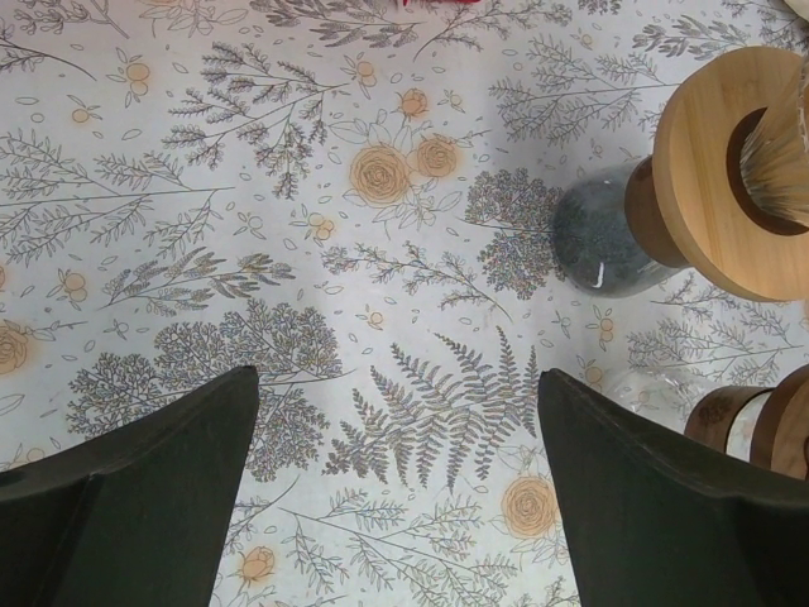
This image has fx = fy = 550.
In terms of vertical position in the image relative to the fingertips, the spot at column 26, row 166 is further up.
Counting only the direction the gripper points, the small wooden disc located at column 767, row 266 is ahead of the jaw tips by 89 millimetres.
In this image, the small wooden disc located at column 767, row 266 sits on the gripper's right.
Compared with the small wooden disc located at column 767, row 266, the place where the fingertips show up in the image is lower.
